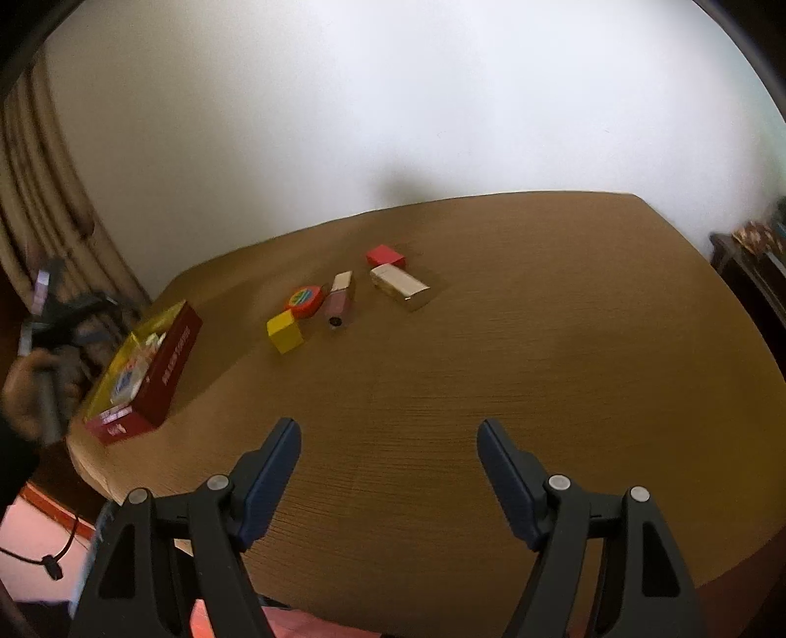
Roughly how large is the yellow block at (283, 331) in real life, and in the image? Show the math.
Actual size ≈ 4.5 cm
Edges: (275, 315), (293, 349)
Apparent size = √((293 − 275)² + (349 − 315)²) = 38 px
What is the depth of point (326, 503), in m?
0.192
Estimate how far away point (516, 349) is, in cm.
24.7
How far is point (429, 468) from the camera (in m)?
0.195
